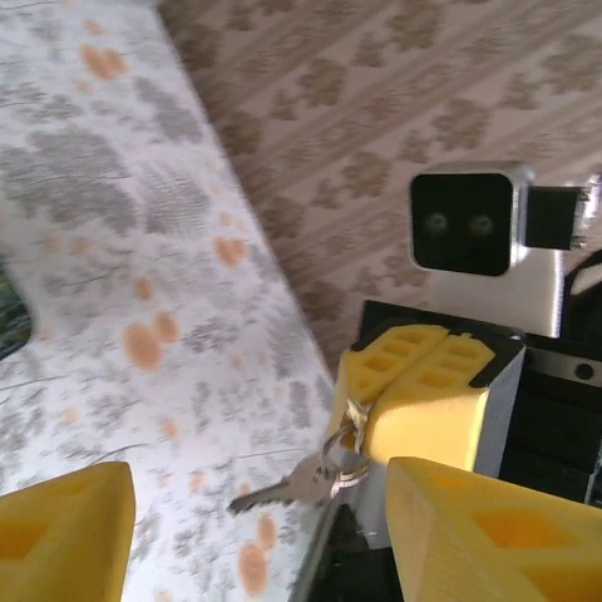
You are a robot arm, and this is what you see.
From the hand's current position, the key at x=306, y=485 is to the right.
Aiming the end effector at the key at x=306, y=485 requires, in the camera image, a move down.
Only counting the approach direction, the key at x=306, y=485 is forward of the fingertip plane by 35 millimeters.
